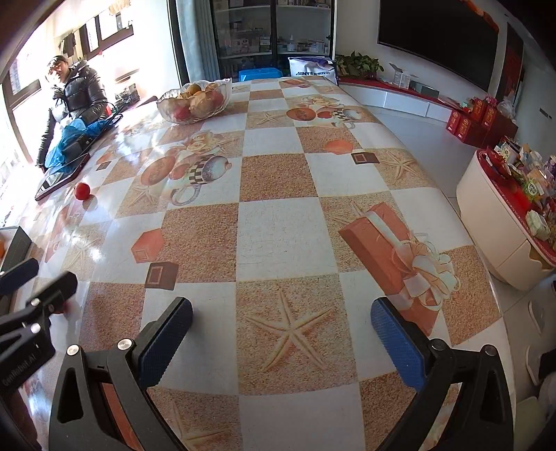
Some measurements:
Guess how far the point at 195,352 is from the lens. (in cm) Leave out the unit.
9.7
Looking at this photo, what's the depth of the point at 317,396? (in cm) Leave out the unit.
8.4
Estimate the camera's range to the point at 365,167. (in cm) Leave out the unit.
18.1
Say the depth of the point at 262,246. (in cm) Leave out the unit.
13.7
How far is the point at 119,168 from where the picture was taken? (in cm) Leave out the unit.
21.2
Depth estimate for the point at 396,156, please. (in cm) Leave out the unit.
19.0
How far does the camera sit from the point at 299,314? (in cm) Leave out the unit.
11.1
